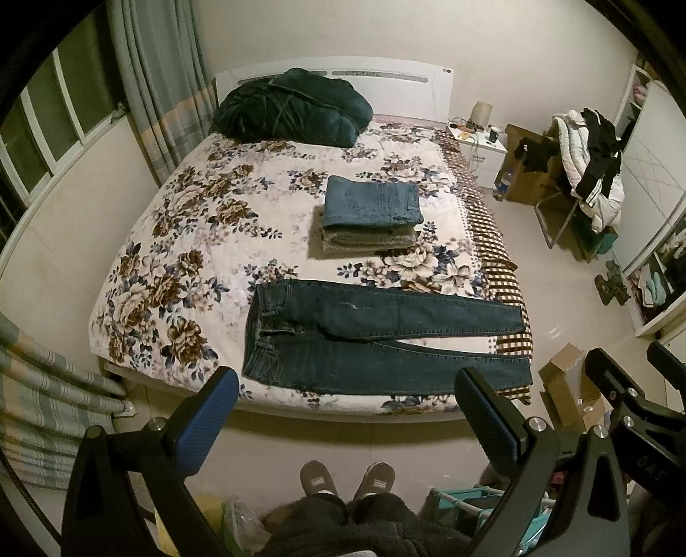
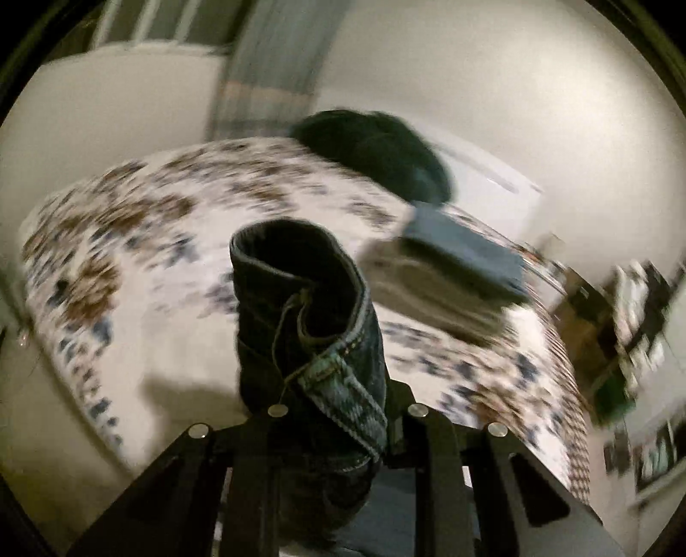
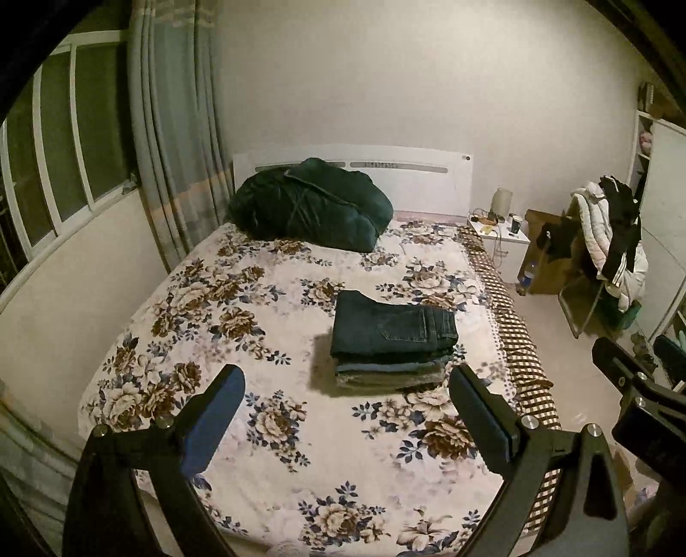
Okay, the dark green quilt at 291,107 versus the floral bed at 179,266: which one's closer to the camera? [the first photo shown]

floral bed

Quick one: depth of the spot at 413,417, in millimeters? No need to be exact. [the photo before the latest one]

77

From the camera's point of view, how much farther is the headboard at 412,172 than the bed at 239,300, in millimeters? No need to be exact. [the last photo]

601

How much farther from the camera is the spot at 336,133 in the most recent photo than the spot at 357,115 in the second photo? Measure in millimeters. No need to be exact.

358

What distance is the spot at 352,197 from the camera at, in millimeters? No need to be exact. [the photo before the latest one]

938

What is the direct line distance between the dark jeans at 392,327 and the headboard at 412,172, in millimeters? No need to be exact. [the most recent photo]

1366

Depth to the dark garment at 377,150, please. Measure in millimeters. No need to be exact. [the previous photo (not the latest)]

1157

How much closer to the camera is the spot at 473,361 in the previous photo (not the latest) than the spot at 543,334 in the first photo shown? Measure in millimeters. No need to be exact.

763

